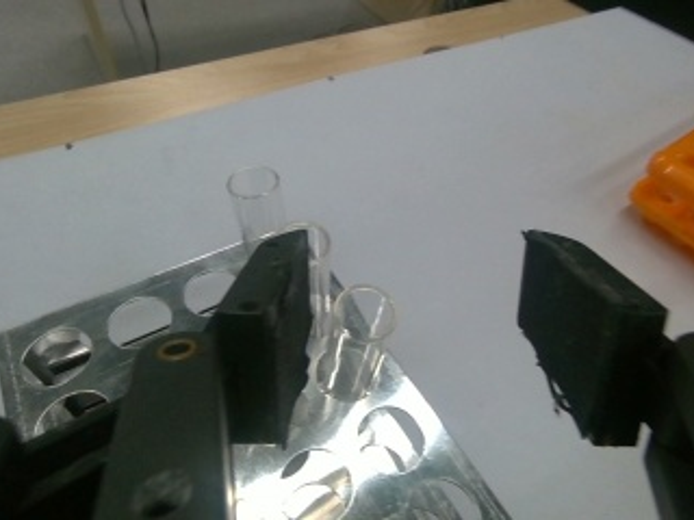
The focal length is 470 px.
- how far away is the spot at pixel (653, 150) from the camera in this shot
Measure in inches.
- approx. 14 inches
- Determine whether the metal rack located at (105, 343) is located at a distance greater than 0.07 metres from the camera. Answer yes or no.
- yes
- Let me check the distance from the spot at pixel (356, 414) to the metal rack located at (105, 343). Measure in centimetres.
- approx. 8 centimetres
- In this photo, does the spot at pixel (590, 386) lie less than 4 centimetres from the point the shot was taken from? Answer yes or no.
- no
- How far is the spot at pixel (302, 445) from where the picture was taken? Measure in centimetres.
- approx. 12 centimetres
